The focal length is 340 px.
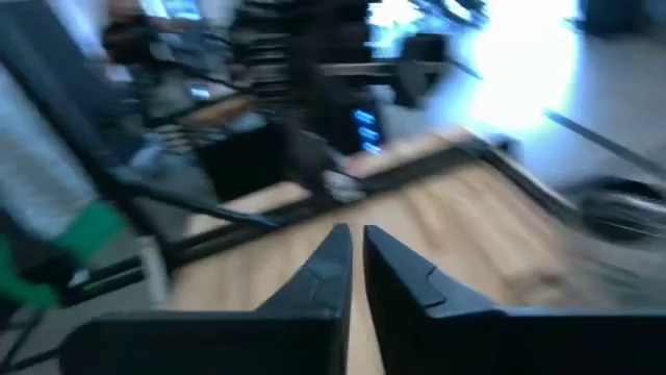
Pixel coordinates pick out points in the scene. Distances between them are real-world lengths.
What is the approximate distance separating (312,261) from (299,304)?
0.060ft

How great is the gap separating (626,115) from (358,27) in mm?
2460

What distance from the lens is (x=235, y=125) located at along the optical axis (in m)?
1.652

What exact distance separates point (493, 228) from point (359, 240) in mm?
241

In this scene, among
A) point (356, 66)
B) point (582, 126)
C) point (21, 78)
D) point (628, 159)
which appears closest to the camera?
point (356, 66)

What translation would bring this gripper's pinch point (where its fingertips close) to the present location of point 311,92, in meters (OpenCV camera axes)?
(-0.027, -0.102, 0.188)

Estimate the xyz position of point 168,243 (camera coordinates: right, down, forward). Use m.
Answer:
(-0.360, 0.123, 0.749)

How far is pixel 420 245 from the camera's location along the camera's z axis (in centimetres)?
60.5

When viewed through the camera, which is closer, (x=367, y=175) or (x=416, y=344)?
(x=416, y=344)

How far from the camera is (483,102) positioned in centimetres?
265.9

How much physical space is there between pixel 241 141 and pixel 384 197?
3.695 ft

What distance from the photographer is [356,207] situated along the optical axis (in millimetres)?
744

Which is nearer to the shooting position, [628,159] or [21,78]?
[21,78]

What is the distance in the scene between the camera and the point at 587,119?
209.8 cm

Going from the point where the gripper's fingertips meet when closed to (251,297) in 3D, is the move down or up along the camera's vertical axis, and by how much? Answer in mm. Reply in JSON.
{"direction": "down", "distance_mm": 186}

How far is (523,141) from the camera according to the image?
2123mm

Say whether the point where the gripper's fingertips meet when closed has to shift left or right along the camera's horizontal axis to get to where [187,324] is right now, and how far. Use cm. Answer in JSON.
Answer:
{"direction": "left", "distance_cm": 2.5}

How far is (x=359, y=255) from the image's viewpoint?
0.632m

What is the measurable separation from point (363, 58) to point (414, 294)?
269 millimetres

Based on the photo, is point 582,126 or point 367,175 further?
point 582,126

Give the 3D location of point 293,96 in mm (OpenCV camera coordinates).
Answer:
(-32, -80, 299)

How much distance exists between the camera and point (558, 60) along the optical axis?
2.770 m

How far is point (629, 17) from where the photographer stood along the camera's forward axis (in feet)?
8.929

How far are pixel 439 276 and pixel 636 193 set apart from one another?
193mm

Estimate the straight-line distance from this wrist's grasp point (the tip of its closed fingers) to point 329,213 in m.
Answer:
0.649

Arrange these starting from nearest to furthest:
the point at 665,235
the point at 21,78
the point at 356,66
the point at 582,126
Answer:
the point at 665,235 < the point at 356,66 < the point at 21,78 < the point at 582,126

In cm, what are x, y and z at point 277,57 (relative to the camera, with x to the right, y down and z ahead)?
(-4.6, -11.1, 29.0)
